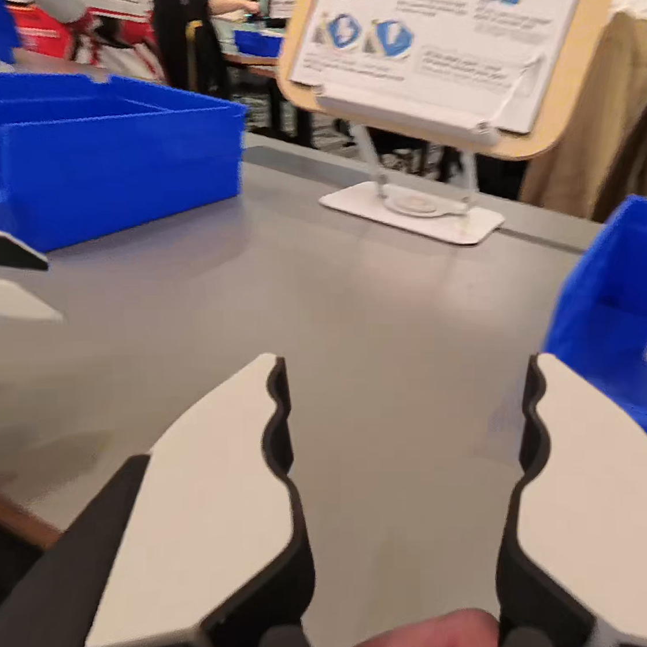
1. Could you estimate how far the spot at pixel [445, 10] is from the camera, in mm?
525
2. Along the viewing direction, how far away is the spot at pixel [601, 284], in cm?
43.1
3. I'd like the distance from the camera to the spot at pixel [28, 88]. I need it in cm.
62.7
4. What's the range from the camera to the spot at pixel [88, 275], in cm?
43.8
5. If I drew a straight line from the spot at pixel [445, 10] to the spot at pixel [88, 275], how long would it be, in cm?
44.1
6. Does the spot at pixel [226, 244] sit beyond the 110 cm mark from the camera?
no
